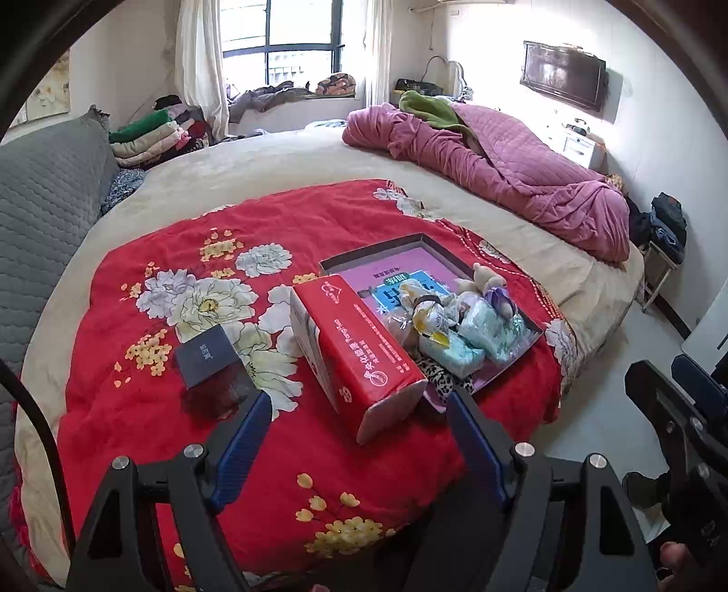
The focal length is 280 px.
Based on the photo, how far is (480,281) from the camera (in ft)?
1.245

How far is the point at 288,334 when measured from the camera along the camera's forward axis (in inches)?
15.11

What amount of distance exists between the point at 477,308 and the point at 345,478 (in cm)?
25.9

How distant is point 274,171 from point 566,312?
39.74 inches

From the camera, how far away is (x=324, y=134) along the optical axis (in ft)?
4.569

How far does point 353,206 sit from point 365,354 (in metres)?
0.478

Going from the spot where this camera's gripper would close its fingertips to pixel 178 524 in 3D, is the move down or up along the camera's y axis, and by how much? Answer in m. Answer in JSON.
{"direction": "down", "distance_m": 0.016}

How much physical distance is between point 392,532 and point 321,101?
335.8cm

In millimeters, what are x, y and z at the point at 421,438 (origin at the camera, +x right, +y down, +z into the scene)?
(68, 136, 292)

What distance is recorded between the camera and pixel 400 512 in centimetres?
25.6

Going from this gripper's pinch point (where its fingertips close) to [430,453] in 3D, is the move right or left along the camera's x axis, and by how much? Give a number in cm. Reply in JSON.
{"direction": "right", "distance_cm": 7.8}

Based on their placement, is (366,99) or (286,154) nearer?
(286,154)

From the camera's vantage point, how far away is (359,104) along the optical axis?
2.532m

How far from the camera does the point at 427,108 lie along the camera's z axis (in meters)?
0.956

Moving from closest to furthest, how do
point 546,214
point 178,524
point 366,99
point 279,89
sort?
point 178,524
point 546,214
point 279,89
point 366,99

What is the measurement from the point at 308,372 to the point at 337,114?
3.208 meters

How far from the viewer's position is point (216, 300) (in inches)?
16.95

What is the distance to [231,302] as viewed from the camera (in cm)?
43.0

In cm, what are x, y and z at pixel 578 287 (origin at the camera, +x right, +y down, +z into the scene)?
(49.8, -7.2, 49.6)

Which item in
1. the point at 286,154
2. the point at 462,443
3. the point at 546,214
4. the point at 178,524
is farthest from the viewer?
the point at 286,154

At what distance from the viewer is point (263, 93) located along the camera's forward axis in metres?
2.041

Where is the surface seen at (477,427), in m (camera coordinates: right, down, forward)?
(0.040, 0.038, 0.087)

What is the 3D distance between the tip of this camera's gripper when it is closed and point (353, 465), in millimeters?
184

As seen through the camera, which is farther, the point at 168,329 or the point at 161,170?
the point at 161,170

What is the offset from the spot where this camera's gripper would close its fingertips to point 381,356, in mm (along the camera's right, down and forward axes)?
(20, 2, 138)

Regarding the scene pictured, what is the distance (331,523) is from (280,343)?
0.243 meters

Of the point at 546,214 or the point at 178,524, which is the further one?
the point at 546,214
